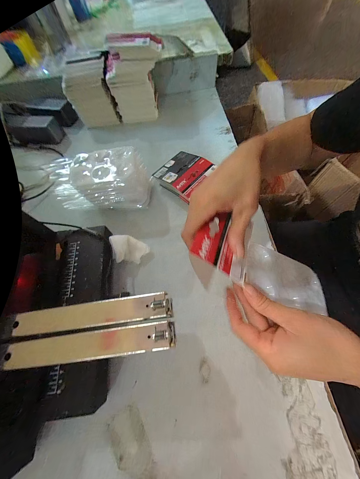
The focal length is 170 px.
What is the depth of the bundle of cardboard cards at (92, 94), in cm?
48.3
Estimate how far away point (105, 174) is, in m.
0.313
